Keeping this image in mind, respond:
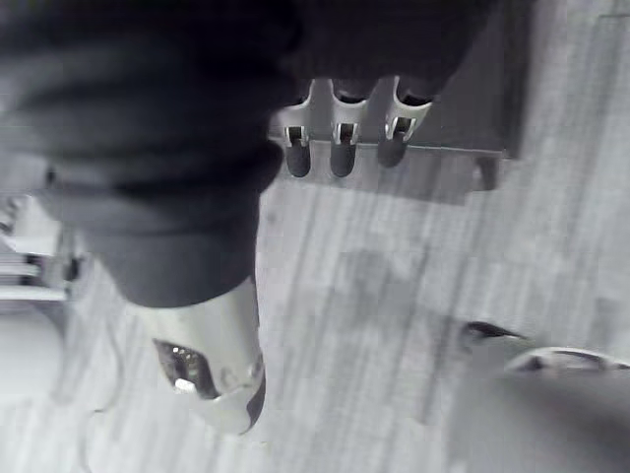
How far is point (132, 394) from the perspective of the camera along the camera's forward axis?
0.844m

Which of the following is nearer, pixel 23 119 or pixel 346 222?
pixel 23 119

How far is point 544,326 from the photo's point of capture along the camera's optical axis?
534 mm

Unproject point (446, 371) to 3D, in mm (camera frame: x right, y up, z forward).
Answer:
(268, -238, 572)

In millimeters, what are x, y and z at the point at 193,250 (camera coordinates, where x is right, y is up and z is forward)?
(-24, -1, 64)

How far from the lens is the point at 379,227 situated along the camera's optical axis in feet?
2.127

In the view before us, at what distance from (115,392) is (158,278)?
1041 mm

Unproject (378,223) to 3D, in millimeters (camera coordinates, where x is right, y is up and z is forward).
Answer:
(157, 52, 649)

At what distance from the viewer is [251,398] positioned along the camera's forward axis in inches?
3.53

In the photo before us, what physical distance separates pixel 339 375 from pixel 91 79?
0.685m

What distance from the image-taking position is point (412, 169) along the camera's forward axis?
0.628 metres

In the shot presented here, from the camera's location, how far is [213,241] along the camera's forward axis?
0.065 m

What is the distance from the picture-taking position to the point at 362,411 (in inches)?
24.45

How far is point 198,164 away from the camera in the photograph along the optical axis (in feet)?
0.179

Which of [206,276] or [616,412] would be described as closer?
[206,276]

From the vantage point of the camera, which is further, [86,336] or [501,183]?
[86,336]

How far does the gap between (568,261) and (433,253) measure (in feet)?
0.736

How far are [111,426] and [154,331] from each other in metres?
1.069

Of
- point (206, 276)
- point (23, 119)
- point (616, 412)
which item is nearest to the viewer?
point (23, 119)

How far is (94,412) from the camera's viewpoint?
0.889 metres

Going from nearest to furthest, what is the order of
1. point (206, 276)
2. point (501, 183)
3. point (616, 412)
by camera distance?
point (206, 276)
point (616, 412)
point (501, 183)

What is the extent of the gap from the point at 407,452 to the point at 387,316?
260mm

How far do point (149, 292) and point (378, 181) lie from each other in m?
0.639
